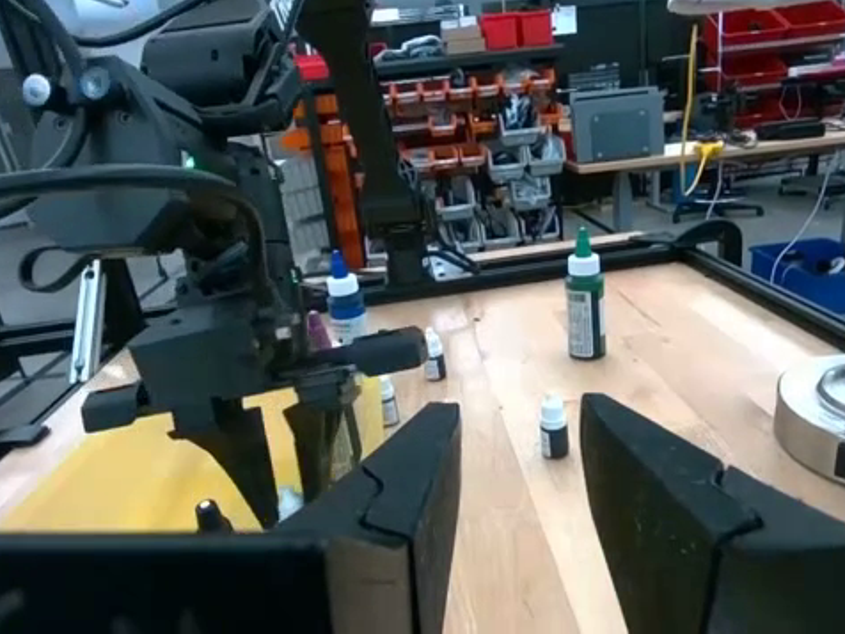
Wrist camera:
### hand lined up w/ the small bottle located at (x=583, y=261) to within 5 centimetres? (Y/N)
N.

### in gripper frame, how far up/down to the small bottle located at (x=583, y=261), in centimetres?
Move 7.6 centimetres down.

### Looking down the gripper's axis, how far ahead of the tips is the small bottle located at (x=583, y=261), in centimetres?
That'd be 39.6 centimetres.

